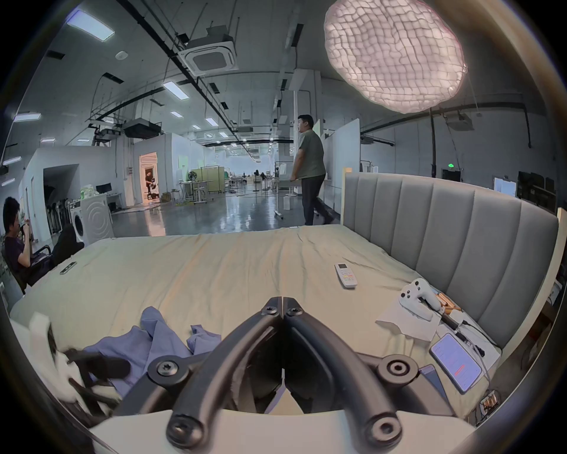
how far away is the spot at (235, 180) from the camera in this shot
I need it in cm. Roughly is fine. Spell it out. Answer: Six hundred forty-seven centimetres
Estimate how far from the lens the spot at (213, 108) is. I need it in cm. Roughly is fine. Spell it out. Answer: Four hundred eighty-eight centimetres
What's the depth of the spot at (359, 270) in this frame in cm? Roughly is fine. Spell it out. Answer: Fifty-seven centimetres
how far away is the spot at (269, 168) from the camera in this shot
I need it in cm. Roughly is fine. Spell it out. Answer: Six hundred seventy-six centimetres
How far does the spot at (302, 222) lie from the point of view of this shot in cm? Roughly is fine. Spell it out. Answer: Two hundred ninety-seven centimetres
